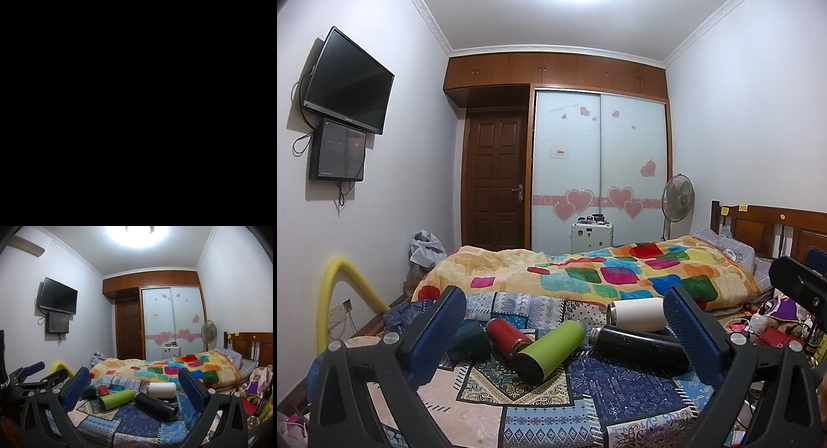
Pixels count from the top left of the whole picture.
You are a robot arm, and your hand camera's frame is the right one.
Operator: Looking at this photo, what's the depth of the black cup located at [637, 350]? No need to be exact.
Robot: I'd estimate 38cm.
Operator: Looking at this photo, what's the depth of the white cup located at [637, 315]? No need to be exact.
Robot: I'd estimate 48cm.
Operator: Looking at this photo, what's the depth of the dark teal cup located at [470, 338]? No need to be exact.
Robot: I'd estimate 40cm.
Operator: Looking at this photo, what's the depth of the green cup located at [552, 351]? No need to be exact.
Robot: I'd estimate 38cm.
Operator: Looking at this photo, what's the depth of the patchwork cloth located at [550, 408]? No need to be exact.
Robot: I'd estimate 28cm.
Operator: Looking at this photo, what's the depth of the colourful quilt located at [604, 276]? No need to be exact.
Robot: I'd estimate 99cm.
